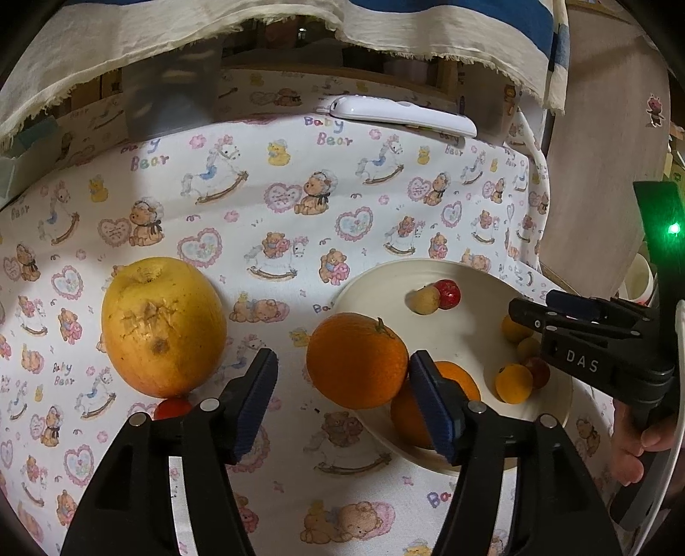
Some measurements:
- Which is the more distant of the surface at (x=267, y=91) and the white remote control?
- The surface at (x=267, y=91).
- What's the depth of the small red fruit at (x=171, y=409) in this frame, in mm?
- Roughly 116mm.
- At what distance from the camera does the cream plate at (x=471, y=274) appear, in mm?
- Roughly 234mm.
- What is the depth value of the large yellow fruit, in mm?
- Roughly 110mm.
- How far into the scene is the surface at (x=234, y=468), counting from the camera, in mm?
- Roughly 111mm.
